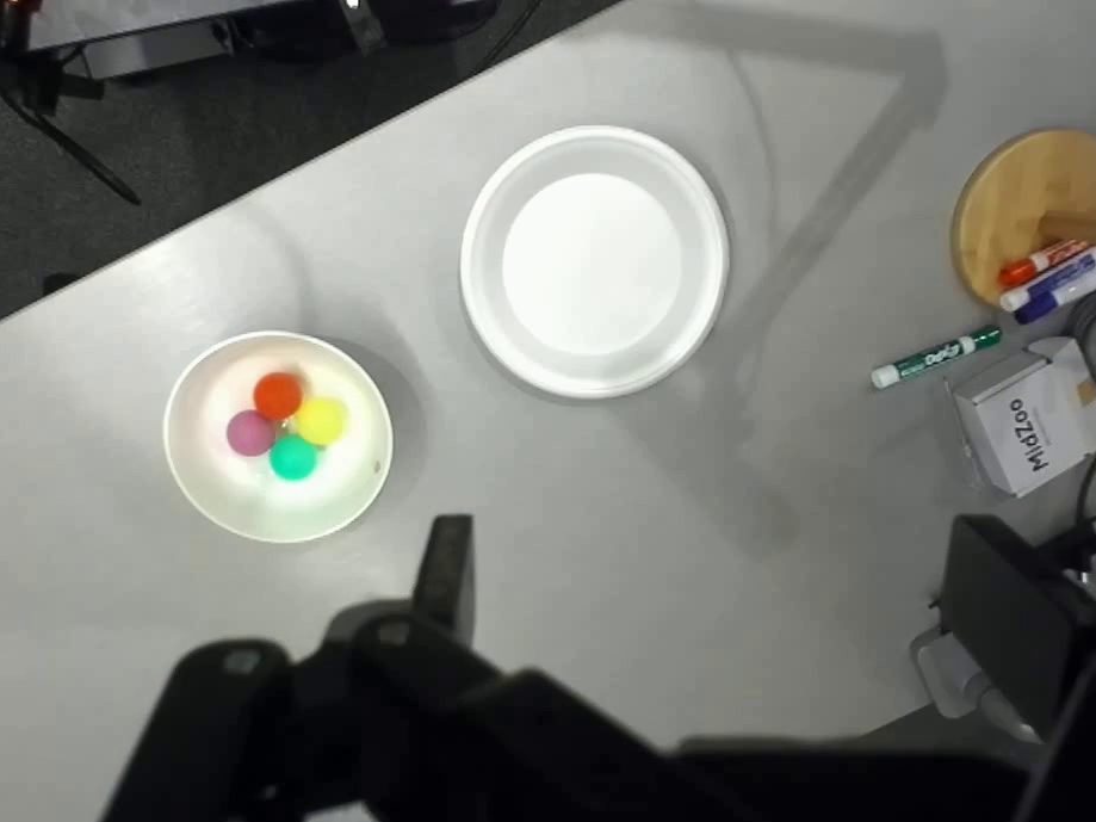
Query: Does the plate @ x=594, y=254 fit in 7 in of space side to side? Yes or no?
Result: no
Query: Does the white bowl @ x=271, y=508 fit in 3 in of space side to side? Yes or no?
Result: no
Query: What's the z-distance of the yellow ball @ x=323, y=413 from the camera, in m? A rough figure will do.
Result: 0.72 m
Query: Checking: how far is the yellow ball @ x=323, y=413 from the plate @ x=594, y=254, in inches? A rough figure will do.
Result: 10 in
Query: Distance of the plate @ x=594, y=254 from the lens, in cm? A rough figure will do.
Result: 74 cm
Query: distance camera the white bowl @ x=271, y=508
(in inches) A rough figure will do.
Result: 30 in
